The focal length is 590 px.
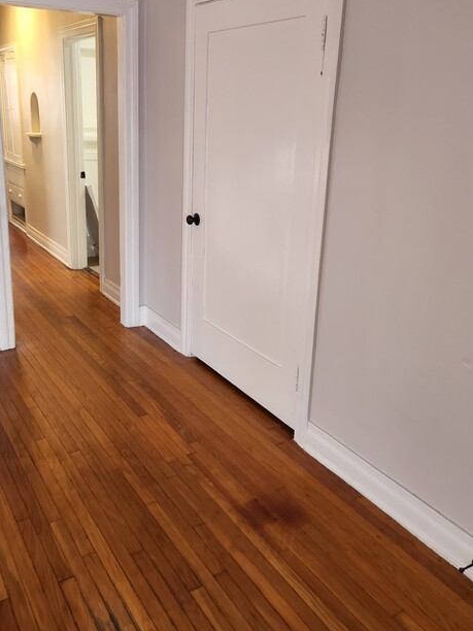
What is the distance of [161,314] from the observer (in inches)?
157

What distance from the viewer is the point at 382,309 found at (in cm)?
225

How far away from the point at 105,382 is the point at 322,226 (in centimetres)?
159

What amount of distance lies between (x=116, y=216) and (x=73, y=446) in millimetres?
2268

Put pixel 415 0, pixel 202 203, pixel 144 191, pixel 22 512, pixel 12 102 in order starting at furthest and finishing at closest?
1. pixel 12 102
2. pixel 144 191
3. pixel 202 203
4. pixel 22 512
5. pixel 415 0

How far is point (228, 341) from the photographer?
3.27 metres

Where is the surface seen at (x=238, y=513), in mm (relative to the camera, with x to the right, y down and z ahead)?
(7, 768, 2323)

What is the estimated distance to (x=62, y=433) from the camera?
2789 mm

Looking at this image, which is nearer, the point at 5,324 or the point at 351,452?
the point at 351,452

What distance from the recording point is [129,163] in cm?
377

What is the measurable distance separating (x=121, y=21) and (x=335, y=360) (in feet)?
8.23

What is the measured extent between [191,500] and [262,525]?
307 mm

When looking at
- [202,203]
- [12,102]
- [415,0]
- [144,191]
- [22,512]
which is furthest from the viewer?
[12,102]

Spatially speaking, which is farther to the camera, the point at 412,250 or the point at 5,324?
the point at 5,324

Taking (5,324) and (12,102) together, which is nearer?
(5,324)

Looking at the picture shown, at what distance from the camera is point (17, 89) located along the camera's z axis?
633 cm

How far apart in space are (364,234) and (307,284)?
41 centimetres

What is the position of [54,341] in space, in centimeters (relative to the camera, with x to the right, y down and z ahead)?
(-119, 17, 381)

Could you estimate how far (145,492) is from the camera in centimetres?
241

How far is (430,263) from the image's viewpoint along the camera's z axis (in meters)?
2.02

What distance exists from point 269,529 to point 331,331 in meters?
0.83

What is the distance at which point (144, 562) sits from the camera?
81.0 inches

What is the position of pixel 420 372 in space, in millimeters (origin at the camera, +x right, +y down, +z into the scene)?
(660, 203, 2137)
